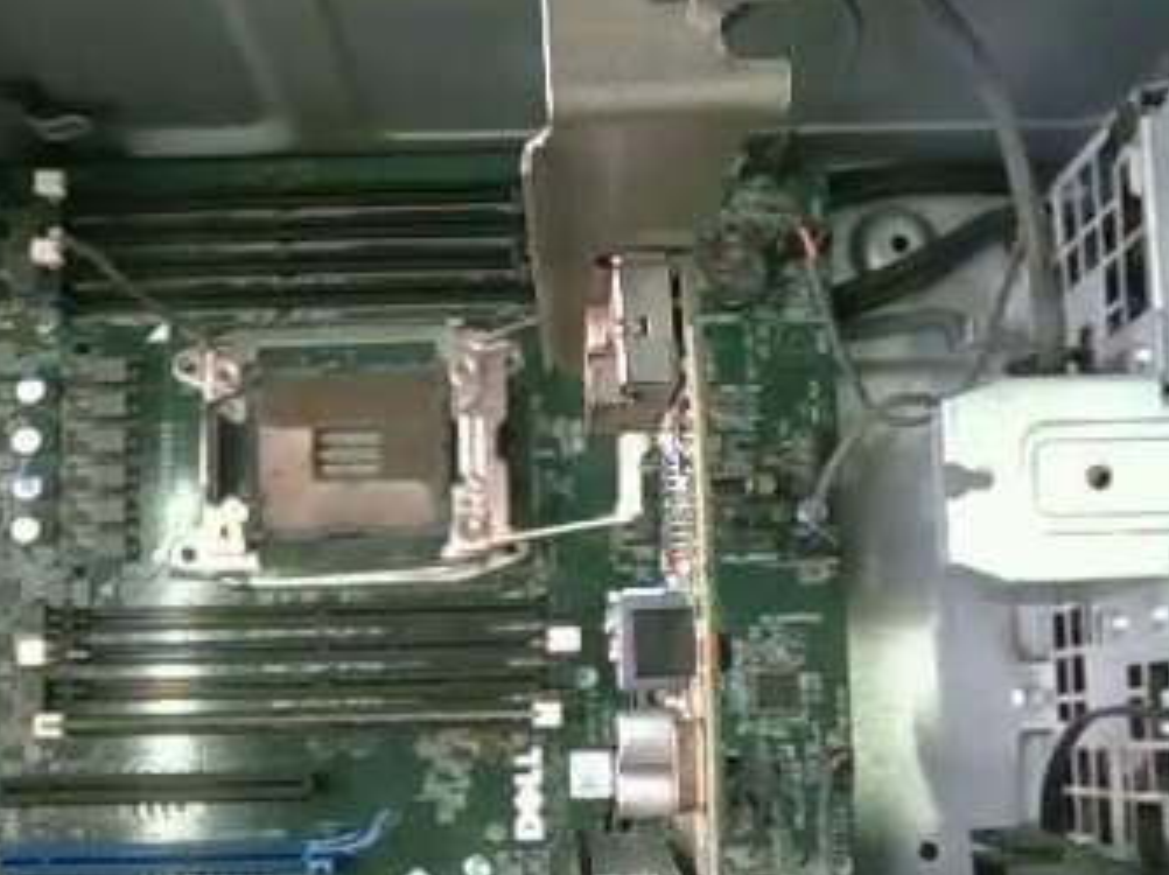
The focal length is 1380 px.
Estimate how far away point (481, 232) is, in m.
0.407
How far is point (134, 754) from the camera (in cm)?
39.5
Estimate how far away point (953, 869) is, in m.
0.408
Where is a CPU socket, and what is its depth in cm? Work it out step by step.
Position in the image: (351, 439)
Opposite edges: (201, 449), (502, 449)
Size in pixels = 502 - 201 = 301 px
Real size ≈ 8.8 cm
Depth = focal length × real size / size in pixels = 1380 × 8.8 / 301 = 40.3 cm
